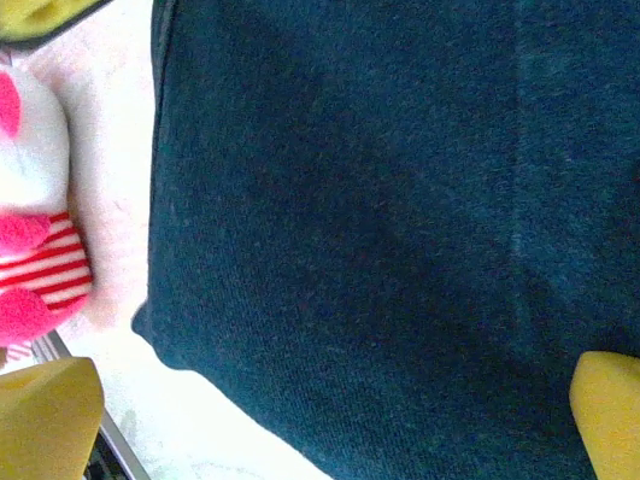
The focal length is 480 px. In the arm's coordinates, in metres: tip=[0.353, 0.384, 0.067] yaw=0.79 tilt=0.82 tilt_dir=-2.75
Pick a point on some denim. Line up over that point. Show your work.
Denim: at (435, 140)
Spot straight below the gripper: (438, 322)
Offset right in the picture ≈ -0.005 m
Offset up in the picture ≈ 0.045 m
Picture right, in the arm's axes = (cos(yaw), sin(yaw)) = (cos(0.79), sin(0.79)) = (0.704, 0.710)
Picture up, in the arm's axes = (-sin(yaw), cos(yaw)) = (-0.710, 0.704)
Move = offset right * picture right + offset up * picture up = -0.005 * (0.704, 0.710) + 0.045 * (-0.710, 0.704) = (-0.035, 0.028) m
New position = tip + move = (0.353, 0.384) + (-0.035, 0.028) = (0.318, 0.412) m
Distance to move = sqrt((-0.035)^2 + 0.028^2) = 0.045 m
Already lined up (within 0.02 m)? 0.045 >= 0.02, so no
